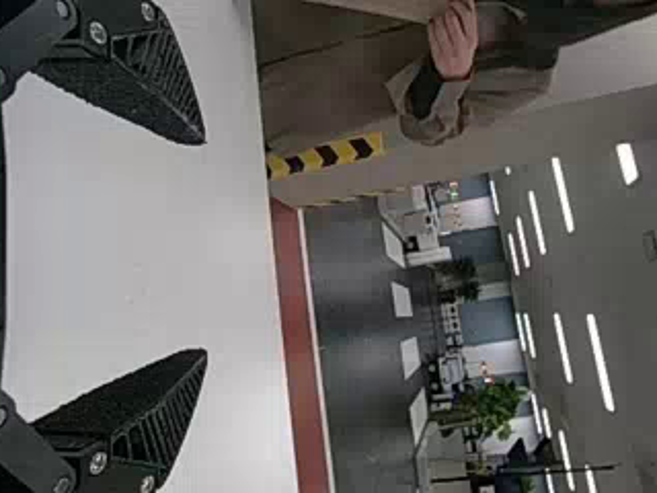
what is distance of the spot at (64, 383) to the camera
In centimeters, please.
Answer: about 34.4 centimeters
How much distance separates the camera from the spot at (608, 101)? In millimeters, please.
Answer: about 2008 millimeters
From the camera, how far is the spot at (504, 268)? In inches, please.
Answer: about 384.4 inches
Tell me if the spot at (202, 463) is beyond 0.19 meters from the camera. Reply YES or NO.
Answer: YES
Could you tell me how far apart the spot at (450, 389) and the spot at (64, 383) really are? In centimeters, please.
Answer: about 941.1 centimeters
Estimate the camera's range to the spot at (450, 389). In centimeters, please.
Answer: about 890.5 centimeters
